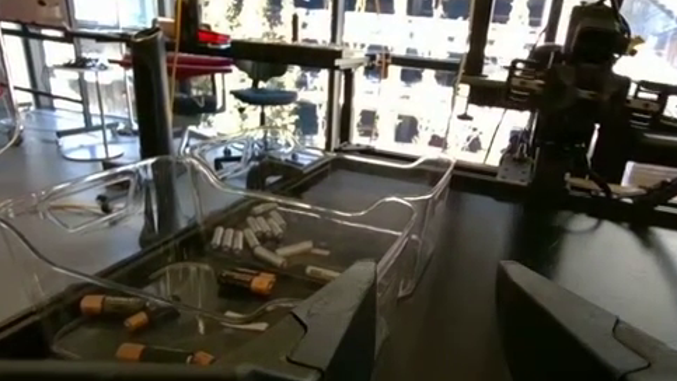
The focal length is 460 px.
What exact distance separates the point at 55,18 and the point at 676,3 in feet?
13.518

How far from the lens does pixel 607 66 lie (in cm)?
58.3

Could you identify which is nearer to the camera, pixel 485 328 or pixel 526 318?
pixel 526 318

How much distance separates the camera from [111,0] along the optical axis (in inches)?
139.58

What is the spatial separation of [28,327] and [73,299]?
0.127 ft

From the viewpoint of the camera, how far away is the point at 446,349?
357mm

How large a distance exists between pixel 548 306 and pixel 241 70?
3962mm

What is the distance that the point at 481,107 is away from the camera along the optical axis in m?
1.109

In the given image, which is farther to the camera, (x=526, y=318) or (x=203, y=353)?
(x=203, y=353)

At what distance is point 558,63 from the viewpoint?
23.75 inches

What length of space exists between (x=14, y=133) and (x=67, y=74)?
613 millimetres

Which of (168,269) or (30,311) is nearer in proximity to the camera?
(30,311)

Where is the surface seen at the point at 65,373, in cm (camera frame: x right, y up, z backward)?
(-2.2, -1.5, -3.8)

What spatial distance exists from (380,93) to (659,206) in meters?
2.851

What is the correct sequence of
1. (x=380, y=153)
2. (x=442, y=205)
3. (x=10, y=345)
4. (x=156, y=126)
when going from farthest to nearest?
(x=156, y=126)
(x=380, y=153)
(x=442, y=205)
(x=10, y=345)

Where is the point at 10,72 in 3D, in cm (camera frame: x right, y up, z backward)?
(-256.9, 93.0, -383.5)

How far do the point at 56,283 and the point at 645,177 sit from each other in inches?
43.05

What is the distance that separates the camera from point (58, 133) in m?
3.860

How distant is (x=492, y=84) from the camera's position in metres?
1.042

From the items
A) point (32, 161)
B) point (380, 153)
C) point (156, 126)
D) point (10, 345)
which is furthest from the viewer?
point (32, 161)

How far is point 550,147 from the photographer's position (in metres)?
0.694

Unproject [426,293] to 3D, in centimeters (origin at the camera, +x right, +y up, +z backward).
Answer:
(8.6, -10.0, -43.3)

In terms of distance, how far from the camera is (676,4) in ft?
8.489
